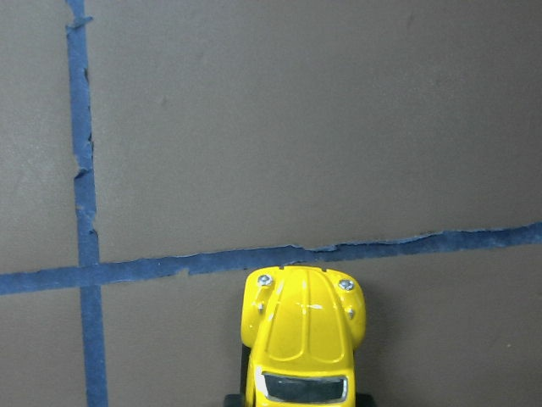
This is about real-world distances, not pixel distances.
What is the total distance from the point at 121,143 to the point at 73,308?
0.081 metres

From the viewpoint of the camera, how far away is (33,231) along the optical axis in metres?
0.190

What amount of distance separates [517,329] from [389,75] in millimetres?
128

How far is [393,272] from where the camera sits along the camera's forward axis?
0.583ft

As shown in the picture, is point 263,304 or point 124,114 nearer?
point 263,304

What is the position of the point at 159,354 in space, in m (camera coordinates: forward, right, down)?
(0.180, -0.051, 0.068)

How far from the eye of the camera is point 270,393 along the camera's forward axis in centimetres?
12.7

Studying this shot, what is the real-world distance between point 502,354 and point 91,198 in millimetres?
201

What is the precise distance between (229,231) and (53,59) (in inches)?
4.94

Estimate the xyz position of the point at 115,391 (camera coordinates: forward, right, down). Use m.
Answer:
(0.179, -0.071, 0.085)

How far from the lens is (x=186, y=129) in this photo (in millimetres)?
191

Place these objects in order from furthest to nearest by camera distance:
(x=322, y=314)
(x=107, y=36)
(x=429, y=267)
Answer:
(x=107, y=36)
(x=429, y=267)
(x=322, y=314)

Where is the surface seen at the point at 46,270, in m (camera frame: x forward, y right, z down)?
(0.187, -0.107, 0.031)

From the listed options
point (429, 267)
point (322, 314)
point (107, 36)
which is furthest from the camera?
point (107, 36)

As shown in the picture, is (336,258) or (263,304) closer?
(263,304)

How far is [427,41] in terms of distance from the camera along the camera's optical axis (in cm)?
18.8

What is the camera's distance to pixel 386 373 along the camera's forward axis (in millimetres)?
173

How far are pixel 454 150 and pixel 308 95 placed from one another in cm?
7.2

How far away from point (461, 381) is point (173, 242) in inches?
5.61

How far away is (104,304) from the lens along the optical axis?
0.604ft

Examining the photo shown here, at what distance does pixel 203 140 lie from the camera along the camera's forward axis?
19.0cm

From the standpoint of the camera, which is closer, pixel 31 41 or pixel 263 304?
pixel 263 304

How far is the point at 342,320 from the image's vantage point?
0.140 m
